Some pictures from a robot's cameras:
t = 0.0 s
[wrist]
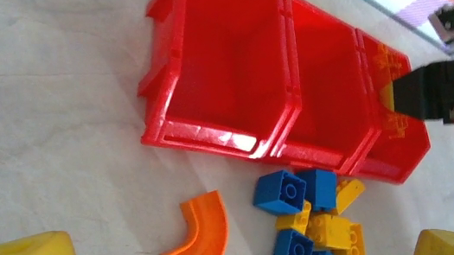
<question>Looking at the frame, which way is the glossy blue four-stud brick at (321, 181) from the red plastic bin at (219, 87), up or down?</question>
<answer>Down</answer>
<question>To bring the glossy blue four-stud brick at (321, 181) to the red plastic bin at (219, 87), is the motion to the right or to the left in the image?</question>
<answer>Left</answer>
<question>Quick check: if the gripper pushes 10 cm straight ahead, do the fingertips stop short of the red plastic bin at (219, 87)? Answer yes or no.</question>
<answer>Yes</answer>
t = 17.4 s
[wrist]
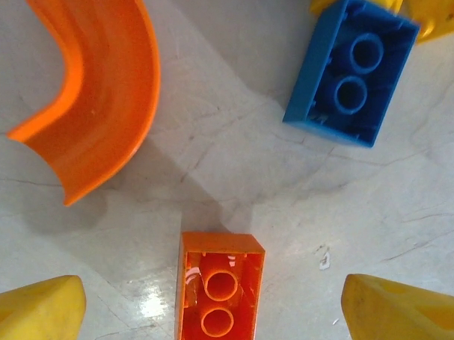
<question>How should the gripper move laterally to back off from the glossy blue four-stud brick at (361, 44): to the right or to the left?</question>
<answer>Left</answer>
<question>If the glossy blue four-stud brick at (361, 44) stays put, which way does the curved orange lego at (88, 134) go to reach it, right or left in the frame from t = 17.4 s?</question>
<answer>Right</answer>
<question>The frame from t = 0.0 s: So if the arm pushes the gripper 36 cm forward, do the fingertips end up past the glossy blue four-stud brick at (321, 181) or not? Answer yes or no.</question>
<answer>Yes</answer>
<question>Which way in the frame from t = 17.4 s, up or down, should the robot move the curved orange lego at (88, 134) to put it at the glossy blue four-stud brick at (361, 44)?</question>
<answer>Up</answer>
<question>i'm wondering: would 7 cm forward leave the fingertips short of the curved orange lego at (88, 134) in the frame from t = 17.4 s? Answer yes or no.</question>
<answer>No</answer>
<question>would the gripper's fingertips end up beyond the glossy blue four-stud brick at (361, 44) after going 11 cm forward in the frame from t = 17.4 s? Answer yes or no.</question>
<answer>Yes</answer>
